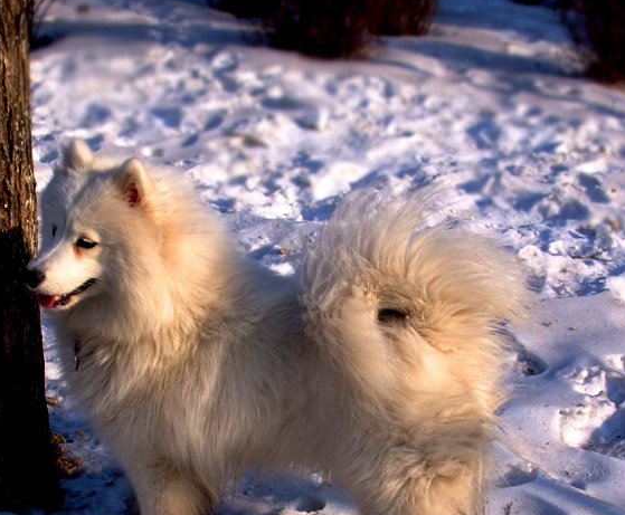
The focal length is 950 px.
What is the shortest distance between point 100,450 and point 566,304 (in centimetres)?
270

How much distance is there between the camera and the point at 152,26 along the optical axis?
33.1 ft

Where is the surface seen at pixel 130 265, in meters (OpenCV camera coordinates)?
(-0.59, 0.02, 3.05)

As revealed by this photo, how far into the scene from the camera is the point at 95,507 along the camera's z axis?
3.75 m

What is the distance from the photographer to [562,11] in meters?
9.82

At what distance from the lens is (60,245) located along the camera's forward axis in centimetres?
304

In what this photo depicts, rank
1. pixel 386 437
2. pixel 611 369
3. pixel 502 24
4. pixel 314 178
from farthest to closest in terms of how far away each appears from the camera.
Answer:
1. pixel 502 24
2. pixel 314 178
3. pixel 611 369
4. pixel 386 437

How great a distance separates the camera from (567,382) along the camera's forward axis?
180 inches

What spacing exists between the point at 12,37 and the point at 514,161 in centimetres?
489

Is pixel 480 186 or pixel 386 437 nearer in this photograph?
pixel 386 437

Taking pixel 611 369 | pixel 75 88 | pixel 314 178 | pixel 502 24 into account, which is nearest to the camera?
pixel 611 369

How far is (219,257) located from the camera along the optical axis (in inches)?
129

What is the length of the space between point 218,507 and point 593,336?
2.25 meters

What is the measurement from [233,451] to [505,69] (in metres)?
7.03

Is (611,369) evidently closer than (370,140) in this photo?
Yes

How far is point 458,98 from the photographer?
8.63 meters

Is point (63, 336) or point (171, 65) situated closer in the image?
point (63, 336)

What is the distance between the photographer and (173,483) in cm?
329

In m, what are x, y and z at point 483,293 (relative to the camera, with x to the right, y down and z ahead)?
(0.55, 0.12, 3.12)

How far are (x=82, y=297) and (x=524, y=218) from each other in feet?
13.4

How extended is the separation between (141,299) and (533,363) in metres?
2.40

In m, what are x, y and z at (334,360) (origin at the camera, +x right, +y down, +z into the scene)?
(0.07, 0.33, 3.04)

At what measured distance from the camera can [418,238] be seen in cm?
311
